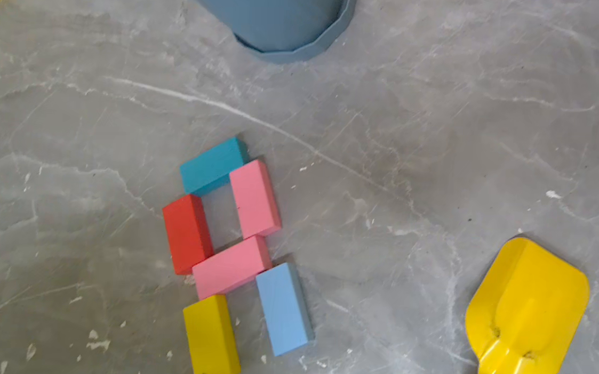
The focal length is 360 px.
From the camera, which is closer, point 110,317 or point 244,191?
point 244,191

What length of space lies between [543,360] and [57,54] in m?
0.576

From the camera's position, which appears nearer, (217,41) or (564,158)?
(564,158)

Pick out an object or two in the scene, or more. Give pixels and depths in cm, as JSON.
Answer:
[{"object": "grey marble desk", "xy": [577, 119], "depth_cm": 24.9}, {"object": "yellow toy shovel", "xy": [525, 312], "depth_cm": 21.3}, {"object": "red flat block", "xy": [187, 233], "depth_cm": 34.3}, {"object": "pink flat block", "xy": [255, 198], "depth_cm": 32.7}, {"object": "yellow flat block", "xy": [213, 336], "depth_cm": 30.8}, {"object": "light blue flat block", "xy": [284, 307], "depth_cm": 29.1}]

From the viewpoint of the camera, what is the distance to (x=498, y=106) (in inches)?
10.91

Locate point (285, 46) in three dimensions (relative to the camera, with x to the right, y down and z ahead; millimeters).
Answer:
(-9, -121, 346)

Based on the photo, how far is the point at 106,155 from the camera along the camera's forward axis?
0.426 meters

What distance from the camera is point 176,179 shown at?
1.260 ft

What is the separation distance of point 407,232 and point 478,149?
3.44 inches

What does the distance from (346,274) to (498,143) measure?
0.161 meters

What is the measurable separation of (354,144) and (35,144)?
360 millimetres

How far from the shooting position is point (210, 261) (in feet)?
1.074

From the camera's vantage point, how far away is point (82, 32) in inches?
19.50

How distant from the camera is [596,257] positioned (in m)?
0.221

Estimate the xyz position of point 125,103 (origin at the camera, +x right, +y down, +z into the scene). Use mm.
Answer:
(-178, -83, 438)

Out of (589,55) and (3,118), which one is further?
(3,118)

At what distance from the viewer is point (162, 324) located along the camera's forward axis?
13.62 inches

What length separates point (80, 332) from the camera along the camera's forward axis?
37.5 centimetres
